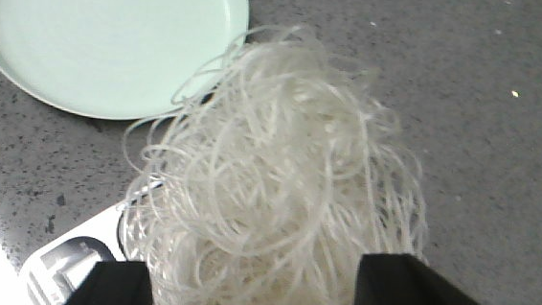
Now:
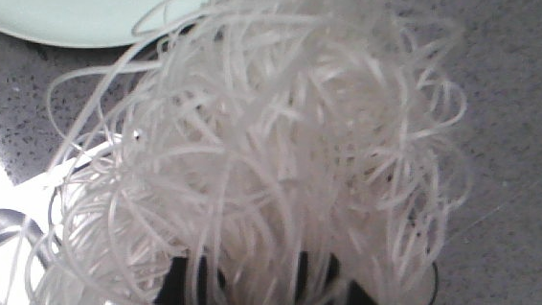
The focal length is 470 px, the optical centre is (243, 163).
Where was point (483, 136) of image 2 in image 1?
[433, 162]
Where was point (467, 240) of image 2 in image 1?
[436, 242]
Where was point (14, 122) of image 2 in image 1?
[81, 177]
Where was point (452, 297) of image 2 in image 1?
hidden
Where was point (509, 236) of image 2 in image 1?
[469, 237]
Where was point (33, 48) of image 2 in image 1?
[90, 124]
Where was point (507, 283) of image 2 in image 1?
[475, 275]
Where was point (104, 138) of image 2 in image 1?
[147, 183]
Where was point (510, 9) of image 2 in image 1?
[436, 68]
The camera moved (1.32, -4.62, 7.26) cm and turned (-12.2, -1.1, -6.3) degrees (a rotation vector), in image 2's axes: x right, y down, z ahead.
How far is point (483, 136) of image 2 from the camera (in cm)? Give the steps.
Same point in image 1: (433, 162)
Lens distortion: small
Without the rotation = (433, 162) rotated by (12.2, 1.1, 6.3) degrees = (452, 82)
Disparity in y = 82 − 136 = -54 px
Pixels from centre = 82 − 163 = -81 px
Depth = (focal length × move down − pixels from centre × move ahead) ÷ disparity = (470 × (-4.62) − (-81) × 7.26) ÷ (-54) = (-2171.4 − (-588.06)) ÷ (-54) = -1583.34 ÷ (-54) = 29.3 cm
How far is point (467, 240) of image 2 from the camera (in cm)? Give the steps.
Same point in image 1: (436, 242)
Lens distortion: small
Without the rotation = (436, 242) rotated by (12.2, 1.1, 6.3) degrees = (439, 163)
Disparity in y = 163 − 240 = -77 px
Pixels from centre = 163 − 163 = 0 px
Depth = (focal length × move down − pixels from centre × move ahead) ÷ disparity = (470 × (-4.62) − 0 × 7.26) ÷ (-77) = (-2171.4 − 0) ÷ (-77) = -2171.4 ÷ (-77) = 28.2 cm
